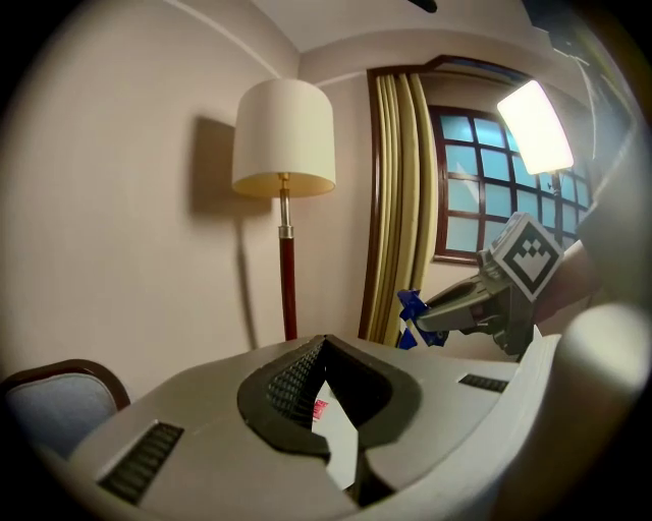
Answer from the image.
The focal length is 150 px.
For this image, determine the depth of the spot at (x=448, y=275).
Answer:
Around 85.3 centimetres.
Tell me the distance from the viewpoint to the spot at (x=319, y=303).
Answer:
99.1 centimetres or so.
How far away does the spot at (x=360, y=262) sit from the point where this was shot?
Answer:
About 83.6 centimetres.
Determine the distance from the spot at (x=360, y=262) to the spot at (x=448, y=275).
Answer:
That's roughly 64.1 centimetres.
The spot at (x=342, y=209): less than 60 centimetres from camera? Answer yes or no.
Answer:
no
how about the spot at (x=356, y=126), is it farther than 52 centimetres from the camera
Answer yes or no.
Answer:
yes
